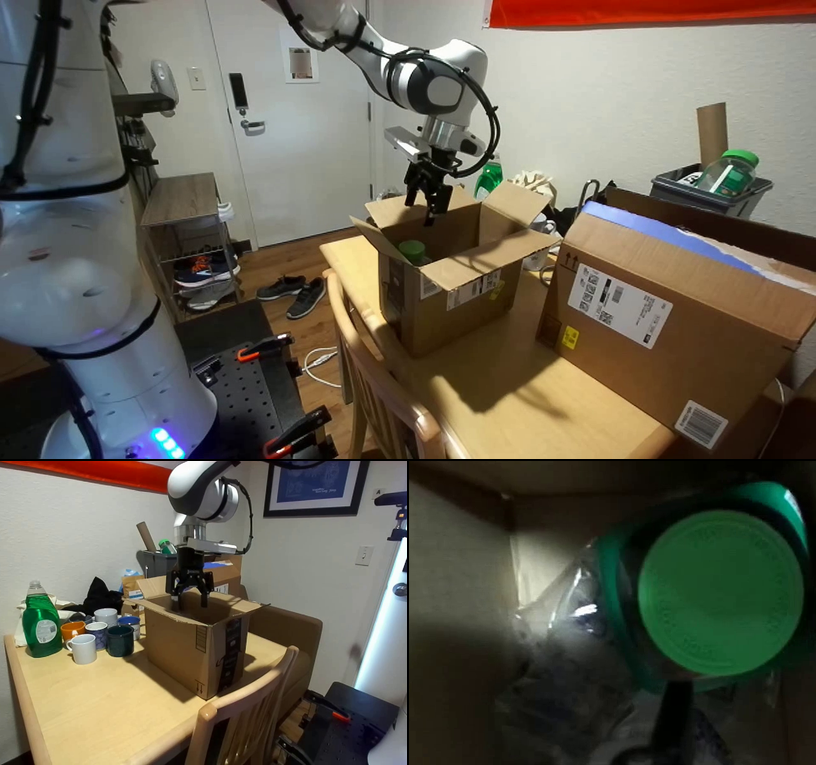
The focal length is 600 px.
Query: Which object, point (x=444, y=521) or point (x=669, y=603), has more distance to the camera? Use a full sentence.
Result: Of the pair point (x=444, y=521) and point (x=669, y=603), the one farther out is point (x=444, y=521).
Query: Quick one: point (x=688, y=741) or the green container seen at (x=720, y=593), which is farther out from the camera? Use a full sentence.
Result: Of the green container seen at (x=720, y=593) and point (x=688, y=741), the more distant from the viewpoint is the green container seen at (x=720, y=593).
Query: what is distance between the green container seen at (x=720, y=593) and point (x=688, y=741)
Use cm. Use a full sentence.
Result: As the crow flies, the green container seen at (x=720, y=593) to point (x=688, y=741) is 7.9 centimeters.
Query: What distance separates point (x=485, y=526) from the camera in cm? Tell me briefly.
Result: Point (x=485, y=526) is at a depth of 31.9 centimeters.
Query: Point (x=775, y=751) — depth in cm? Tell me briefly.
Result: Point (x=775, y=751) lies at roughly 33.7 centimeters from the camera.
